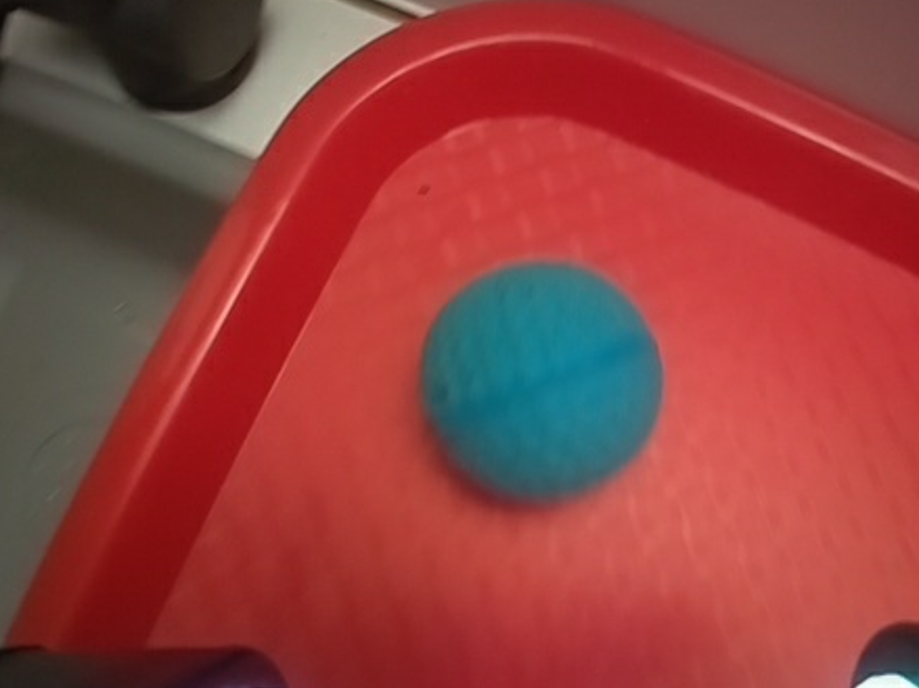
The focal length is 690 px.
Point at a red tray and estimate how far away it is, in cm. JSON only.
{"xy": [229, 333], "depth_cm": 12.5}
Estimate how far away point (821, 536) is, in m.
0.137
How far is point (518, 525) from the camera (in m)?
0.134
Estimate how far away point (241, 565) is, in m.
0.130
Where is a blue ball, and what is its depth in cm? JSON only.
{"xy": [539, 379], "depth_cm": 10.3}
